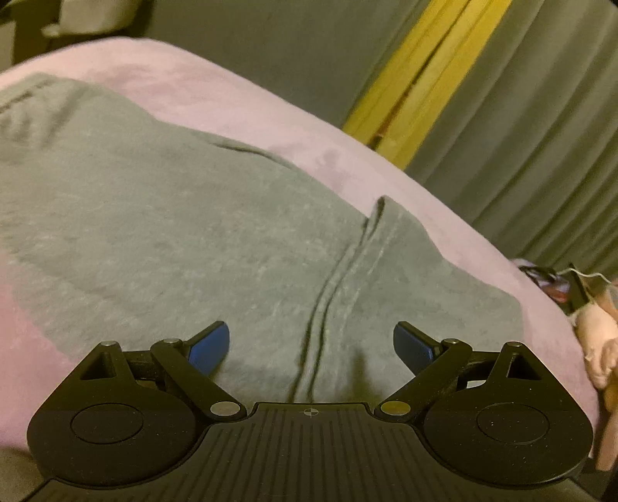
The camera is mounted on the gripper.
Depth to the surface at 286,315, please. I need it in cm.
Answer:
20.9cm
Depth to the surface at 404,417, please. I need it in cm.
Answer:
6.1cm
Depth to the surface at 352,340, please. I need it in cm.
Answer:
20.1cm
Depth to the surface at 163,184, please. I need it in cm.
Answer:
21.1cm
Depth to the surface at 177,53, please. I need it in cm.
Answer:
41.5cm
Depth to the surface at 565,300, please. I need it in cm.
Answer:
93.3cm
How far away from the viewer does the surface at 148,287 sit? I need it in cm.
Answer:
16.8cm
